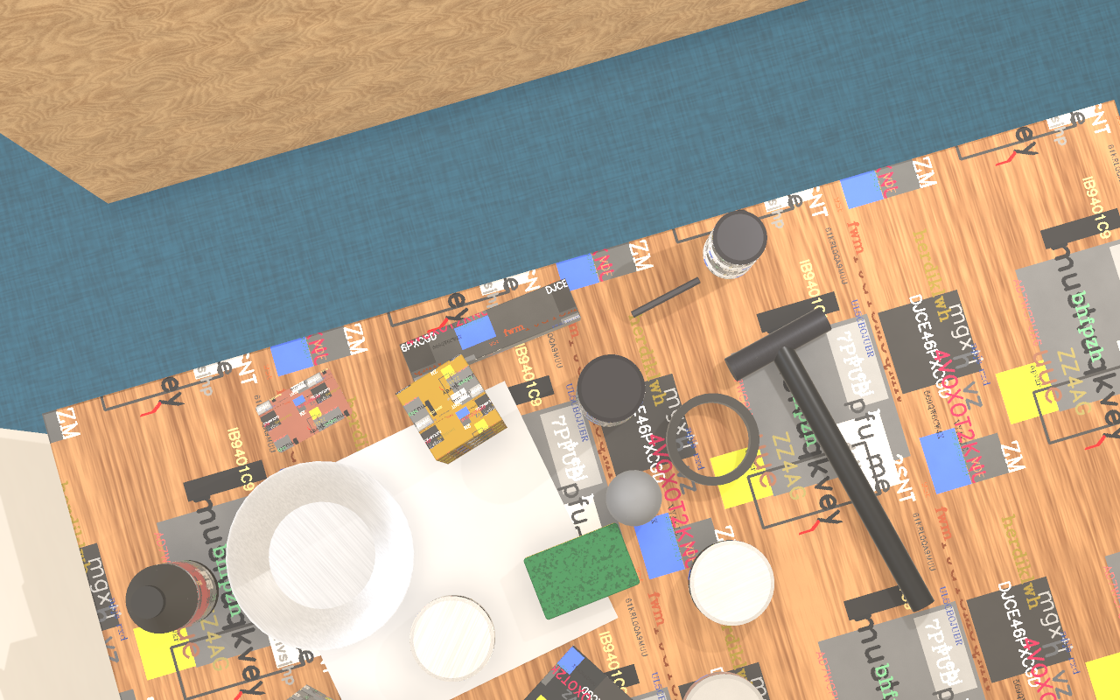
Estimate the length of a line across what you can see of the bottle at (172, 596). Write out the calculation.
True span ≈ 6.3 cm
Edge pixels: (163, 563), (181, 627)
Apparent span = sqrt((181 - 163)^2 + (627 - 563)^2) = 66 px
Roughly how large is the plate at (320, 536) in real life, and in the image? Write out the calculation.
True span ≈ 19.0 cm
Edge pixels: (320, 461), (320, 650)
Apparent span = 650 - 461 = 189 px
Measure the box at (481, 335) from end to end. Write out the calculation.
True span ≈ 17.8 cm
Edge pixels: (408, 365), (572, 299)
Apparent span = sqrt((572 - 408)^2 + (365 - 299)^2) = 177 px
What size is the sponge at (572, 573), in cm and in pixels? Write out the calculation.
True span ≈ 10.0 cm
Edge pixels: (535, 589), (628, 552)
Apparent span = sqrt((628 - 535)^2 + (589 - 552)^2) = 100 px
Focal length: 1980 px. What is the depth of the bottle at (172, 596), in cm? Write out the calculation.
Distance from the camera = focal length * true span / apparent span = 1980 * 6.3 / 66 = 189.0 cm
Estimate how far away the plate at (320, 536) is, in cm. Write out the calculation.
Distance from the camera = focal length * true span / apparent span = 1980 * 19.0 / 189 = 199.0 cm
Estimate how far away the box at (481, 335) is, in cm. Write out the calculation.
Distance from the camera = focal length * true span / apparent span = 1980 * 17.8 / 177 = 199.1 cm
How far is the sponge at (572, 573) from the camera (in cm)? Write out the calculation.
Distance from the camera = focal length * true span / apparent span = 1980 * 10.0 / 100 = 198.0 cm
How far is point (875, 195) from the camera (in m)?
2.051
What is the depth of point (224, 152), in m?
2.706
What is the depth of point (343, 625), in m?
2.002
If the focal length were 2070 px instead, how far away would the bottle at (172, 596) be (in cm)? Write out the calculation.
Distance from the camera = focal length * true span / apparent span = 2070 * 6.3 / 66 = 197.6 cm
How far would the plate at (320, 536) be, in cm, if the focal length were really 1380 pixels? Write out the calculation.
Distance from the camera = focal length * true span / apparent span = 1380 * 19.0 / 189 = 138.7 cm
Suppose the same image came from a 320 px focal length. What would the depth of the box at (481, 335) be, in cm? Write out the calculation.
Distance from the camera = focal length * true span / apparent span = 320 * 17.8 / 177 = 32.2 cm
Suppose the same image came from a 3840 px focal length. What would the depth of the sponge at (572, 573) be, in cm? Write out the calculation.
Distance from the camera = focal length * true span / apparent span = 3840 * 10.0 / 100 = 384.0 cm
